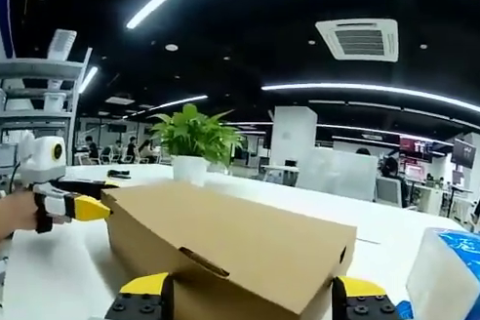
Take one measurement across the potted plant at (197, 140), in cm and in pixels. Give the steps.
Real span ≈ 25.7 cm
Edges: (170, 154), (228, 126)
Apparent span = √((228 − 170)² + (154 − 126)²) = 64 px
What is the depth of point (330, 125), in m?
5.267
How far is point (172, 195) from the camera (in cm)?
24.0
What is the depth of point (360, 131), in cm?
493.5
